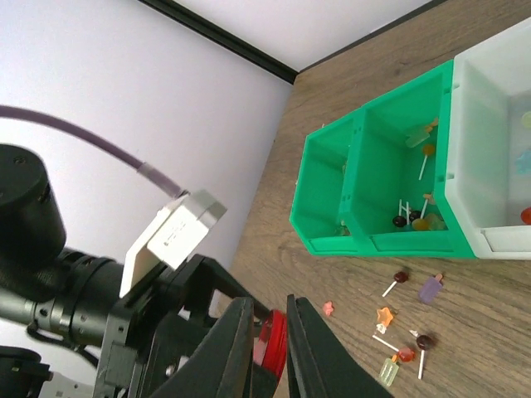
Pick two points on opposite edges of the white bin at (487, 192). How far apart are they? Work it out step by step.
Actual size ≈ 18.7 cm
Edge pixels: (488, 39), (488, 257)
Size in the image = 257 − 39 = 218 px
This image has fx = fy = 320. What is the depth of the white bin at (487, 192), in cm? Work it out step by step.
Distance = focal length × actual size / size in the image = 320 × 18.7 / 218 = 27.4 cm
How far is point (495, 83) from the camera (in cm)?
30.6
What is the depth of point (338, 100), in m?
0.62
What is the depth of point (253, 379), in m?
0.19
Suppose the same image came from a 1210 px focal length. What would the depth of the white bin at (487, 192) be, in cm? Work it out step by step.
Distance = focal length × actual size / size in the image = 1210 × 18.7 / 218 = 103.8 cm
